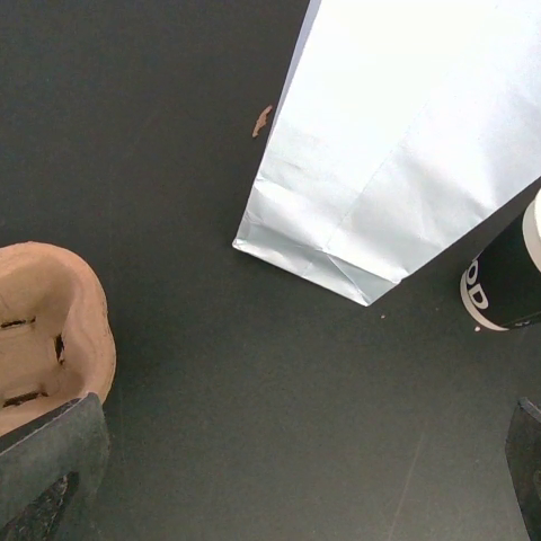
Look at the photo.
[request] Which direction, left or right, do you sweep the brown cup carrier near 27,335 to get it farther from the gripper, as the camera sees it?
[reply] left
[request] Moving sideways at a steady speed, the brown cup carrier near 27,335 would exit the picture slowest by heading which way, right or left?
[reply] right
